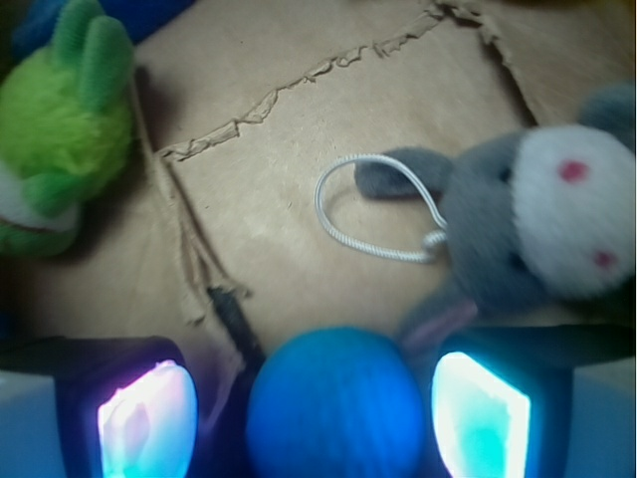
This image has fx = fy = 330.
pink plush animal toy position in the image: Can't see any pink plush animal toy.
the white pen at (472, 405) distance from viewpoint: Not in view.
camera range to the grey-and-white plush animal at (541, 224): 2.2 inches.
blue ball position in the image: (334, 403)
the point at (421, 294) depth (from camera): 3.7 inches.
